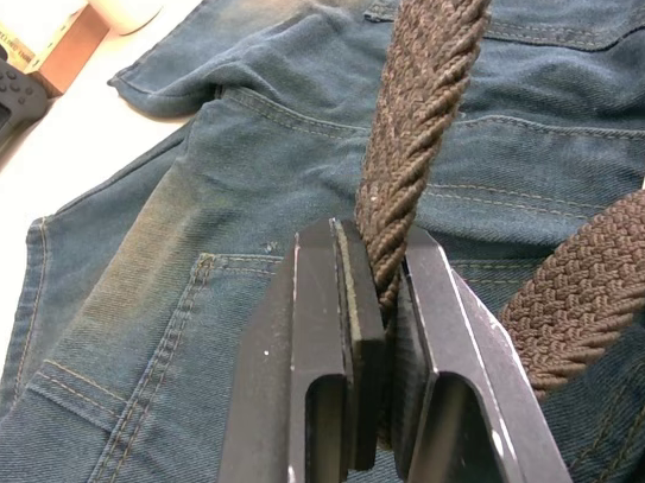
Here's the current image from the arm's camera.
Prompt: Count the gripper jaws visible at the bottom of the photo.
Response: Two jaws

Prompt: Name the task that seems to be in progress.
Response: Handling a belt with jeans

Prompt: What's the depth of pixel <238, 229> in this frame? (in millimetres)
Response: Roughly 254 millimetres

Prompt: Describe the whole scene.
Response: A dark gripper holds a brown braided strap over a pair of faded blue jeans. The jeans lie on a light surface and show visible seams and brownish discoloured patches. Part of a dark device, an orange-brown box-like item and a pale rounded object appear in the upper left corner.

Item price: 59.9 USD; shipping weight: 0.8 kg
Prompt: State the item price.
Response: The item price is 59.9 USD.

